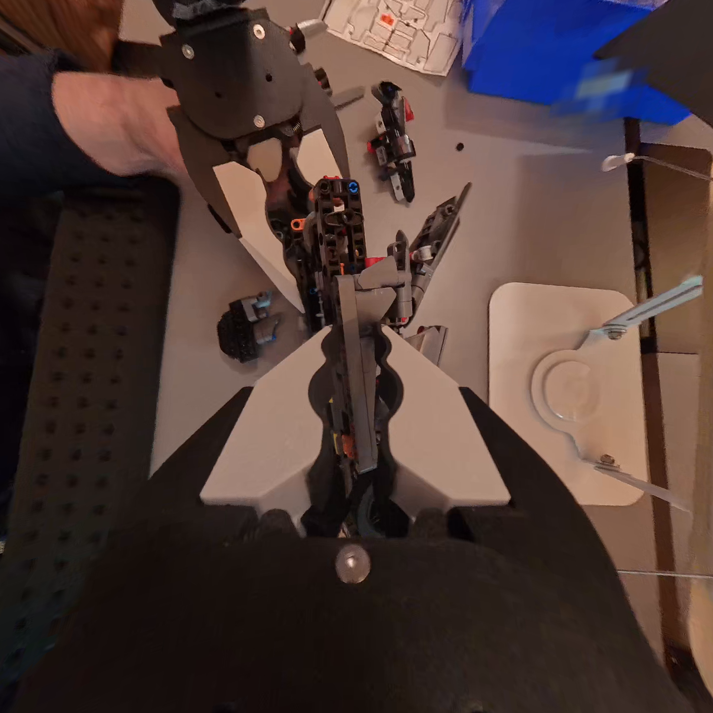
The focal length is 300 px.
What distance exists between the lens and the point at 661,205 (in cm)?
35.3

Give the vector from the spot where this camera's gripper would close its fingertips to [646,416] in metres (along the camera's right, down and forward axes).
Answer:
(0.312, 0.080, 0.170)

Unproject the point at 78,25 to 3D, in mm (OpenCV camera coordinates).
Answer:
(-389, -464, 419)

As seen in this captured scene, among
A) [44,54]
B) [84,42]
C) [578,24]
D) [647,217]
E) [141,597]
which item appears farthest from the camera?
[84,42]

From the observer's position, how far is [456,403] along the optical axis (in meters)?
0.088

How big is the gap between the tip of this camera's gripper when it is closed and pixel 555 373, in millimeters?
257

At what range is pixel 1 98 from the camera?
222 millimetres

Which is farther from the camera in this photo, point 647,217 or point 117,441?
point 647,217

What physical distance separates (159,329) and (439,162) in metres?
0.343

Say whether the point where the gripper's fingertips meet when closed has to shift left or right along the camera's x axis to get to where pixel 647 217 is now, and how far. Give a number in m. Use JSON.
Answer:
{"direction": "right", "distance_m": 0.339}

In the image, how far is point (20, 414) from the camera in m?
0.314

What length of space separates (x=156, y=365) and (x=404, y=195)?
11.85 inches

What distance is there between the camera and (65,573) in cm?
24.0

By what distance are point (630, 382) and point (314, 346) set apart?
37.2 cm

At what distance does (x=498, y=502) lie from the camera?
0.206ft

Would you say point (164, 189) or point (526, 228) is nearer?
point (164, 189)

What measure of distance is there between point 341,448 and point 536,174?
0.381 meters

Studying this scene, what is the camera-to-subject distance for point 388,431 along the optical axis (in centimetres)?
7.9

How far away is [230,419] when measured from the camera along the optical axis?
82 millimetres

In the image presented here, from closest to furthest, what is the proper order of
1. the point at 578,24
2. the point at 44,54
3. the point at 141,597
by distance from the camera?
the point at 141,597 → the point at 44,54 → the point at 578,24

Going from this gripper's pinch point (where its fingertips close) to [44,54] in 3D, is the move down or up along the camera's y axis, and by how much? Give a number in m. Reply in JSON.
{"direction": "up", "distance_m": 0.212}

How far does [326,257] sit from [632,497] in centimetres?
38.6

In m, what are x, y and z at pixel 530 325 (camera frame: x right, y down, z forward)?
(0.186, -0.033, 0.319)

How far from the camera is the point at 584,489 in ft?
0.994

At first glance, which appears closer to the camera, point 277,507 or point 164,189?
point 277,507

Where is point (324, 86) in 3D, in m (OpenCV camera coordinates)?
(-0.035, -0.293, 0.325)

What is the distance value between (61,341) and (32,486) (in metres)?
0.121
